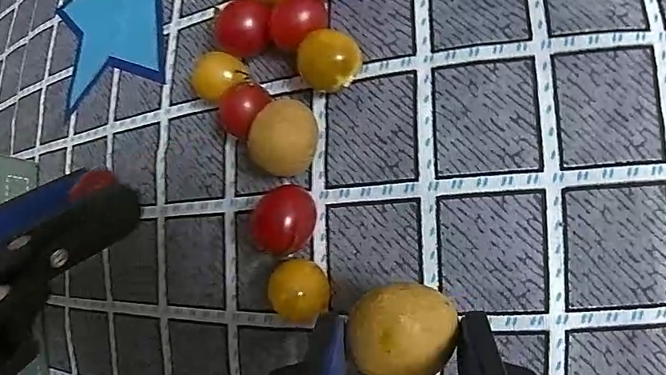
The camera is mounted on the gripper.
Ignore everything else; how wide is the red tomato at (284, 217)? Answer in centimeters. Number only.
2.2
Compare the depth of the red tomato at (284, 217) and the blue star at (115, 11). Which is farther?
blue star
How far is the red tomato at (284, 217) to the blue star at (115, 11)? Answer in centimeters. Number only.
16.8
